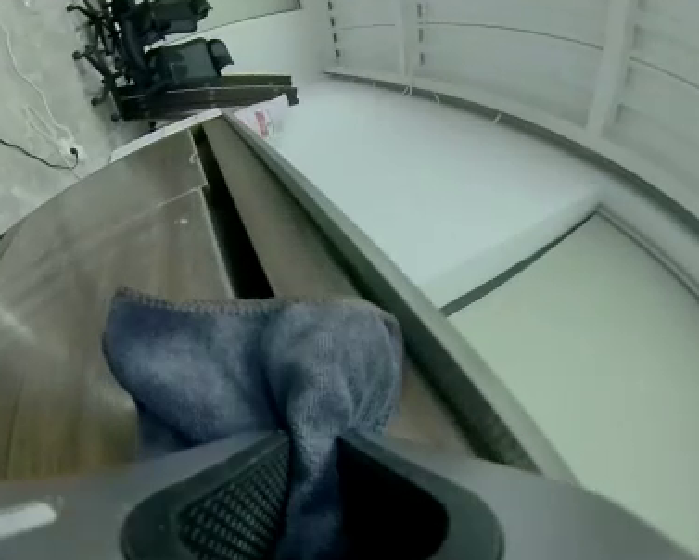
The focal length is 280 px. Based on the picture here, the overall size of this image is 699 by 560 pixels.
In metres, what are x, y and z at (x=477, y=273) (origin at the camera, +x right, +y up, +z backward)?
(0.485, 0.027, -1.019)

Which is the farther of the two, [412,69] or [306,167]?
[412,69]

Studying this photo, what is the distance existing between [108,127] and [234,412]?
99.33 inches

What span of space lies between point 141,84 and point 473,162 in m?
2.339

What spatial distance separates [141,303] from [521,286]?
1.273 metres

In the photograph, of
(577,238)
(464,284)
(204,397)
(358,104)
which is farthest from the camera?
(358,104)

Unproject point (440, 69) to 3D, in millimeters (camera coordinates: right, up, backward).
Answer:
(872, 1939, -2208)

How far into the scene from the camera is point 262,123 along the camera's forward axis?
5.564 ft

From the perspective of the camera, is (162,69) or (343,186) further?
(162,69)

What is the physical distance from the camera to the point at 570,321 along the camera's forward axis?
929 millimetres

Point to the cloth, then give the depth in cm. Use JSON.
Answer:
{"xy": [260, 368], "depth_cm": 10.7}

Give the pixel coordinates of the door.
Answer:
[54,347]

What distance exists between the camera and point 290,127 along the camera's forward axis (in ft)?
6.838

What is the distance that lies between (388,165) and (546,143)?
1140mm

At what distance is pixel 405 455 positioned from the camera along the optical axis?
8.0cm

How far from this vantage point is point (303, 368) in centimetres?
9.9

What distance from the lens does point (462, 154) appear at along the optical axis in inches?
57.48

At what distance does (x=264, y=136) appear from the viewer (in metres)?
1.758

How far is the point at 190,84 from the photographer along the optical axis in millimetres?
2019
